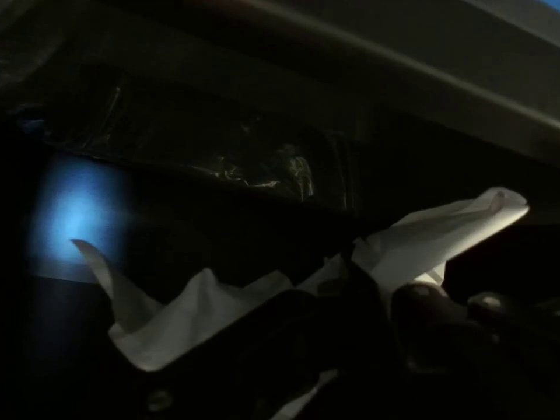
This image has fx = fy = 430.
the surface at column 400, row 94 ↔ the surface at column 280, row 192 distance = 40.6 cm
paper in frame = yep
